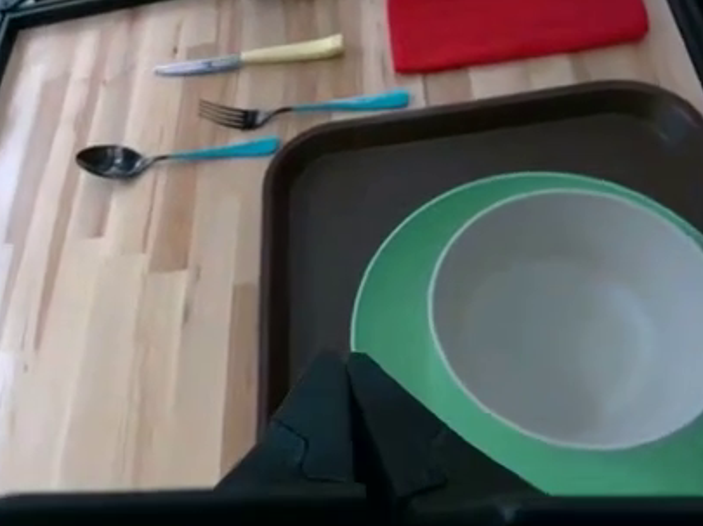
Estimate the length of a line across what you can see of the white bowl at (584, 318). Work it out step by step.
Physical size ~ 16.9 cm
Edge pixels: (582, 191), (582, 448)
Size in the image = 448 - 191 = 257 px
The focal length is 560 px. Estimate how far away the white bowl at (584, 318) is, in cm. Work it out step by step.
Distance = focal length * physical size / size in the image = 560 * 16.9 / 257 = 36.8 cm
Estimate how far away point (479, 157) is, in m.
0.49
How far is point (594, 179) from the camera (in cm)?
41.6
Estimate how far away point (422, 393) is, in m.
0.41
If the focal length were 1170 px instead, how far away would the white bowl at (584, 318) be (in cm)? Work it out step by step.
Distance = focal length * physical size / size in the image = 1170 * 16.9 / 257 = 76.9 cm
